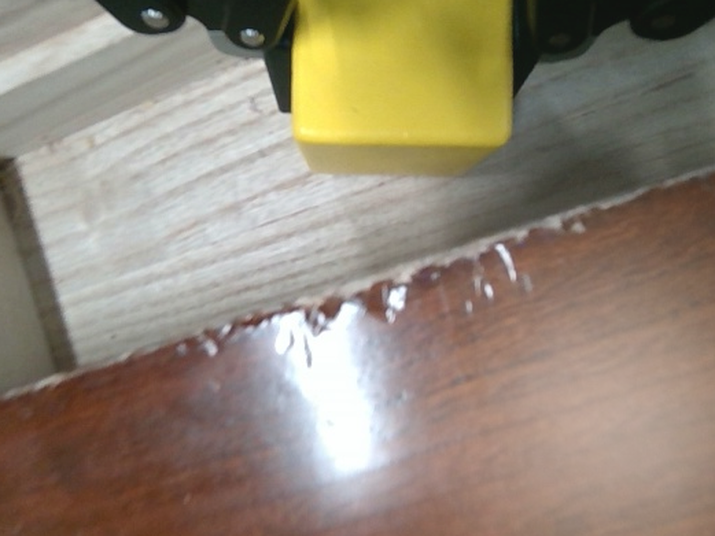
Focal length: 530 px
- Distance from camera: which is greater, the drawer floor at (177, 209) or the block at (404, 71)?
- The drawer floor
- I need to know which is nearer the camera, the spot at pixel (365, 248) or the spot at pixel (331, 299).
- The spot at pixel (331, 299)
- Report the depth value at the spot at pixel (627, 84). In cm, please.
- 16.1 cm
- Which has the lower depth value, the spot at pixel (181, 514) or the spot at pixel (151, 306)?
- The spot at pixel (181, 514)
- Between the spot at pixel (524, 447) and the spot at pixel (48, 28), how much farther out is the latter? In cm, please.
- 6.0 cm
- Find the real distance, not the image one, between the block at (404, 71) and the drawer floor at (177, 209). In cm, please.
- 10.2 cm
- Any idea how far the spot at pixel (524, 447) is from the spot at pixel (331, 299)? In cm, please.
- 4.0 cm
